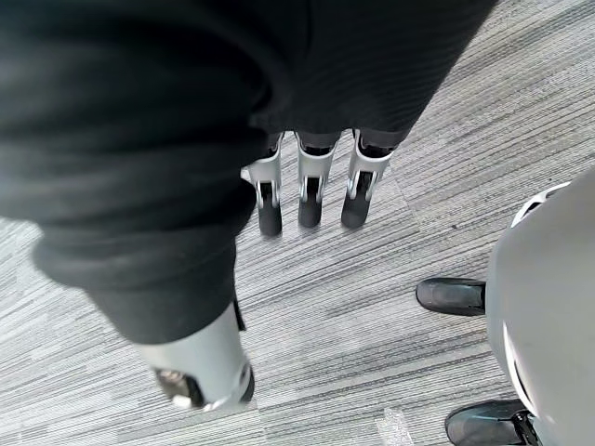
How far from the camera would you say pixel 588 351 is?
0.400 feet

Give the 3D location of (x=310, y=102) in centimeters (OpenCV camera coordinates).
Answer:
(0.6, -3.6, 7.6)

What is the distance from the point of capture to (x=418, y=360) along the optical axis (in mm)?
545

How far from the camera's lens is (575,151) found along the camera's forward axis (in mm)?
512

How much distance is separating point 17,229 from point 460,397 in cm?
162.4

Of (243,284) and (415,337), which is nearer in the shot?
(415,337)

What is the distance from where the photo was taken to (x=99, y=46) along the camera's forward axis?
0.037 metres

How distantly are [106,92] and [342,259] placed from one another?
0.608 meters

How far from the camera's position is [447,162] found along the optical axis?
0.588 meters

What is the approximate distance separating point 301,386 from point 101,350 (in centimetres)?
62.8

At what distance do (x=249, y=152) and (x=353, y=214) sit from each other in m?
0.118

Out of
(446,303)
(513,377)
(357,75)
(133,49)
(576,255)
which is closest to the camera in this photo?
(133,49)

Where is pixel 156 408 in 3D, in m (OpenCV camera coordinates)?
(-0.349, 0.453, 0.730)

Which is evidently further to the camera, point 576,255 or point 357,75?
point 576,255

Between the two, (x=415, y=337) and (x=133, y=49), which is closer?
(x=133, y=49)

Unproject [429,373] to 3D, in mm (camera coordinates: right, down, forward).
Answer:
(264, 264, 536)

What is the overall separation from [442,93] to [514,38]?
6.79 inches

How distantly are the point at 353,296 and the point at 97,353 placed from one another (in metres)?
0.786

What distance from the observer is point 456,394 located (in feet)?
1.694

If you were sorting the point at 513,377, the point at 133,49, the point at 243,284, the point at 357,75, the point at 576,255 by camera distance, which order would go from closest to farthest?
the point at 133,49
the point at 357,75
the point at 576,255
the point at 513,377
the point at 243,284

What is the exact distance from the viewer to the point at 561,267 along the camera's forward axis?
132mm

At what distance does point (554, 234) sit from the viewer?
0.448ft

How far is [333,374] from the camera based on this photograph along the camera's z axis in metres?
0.594
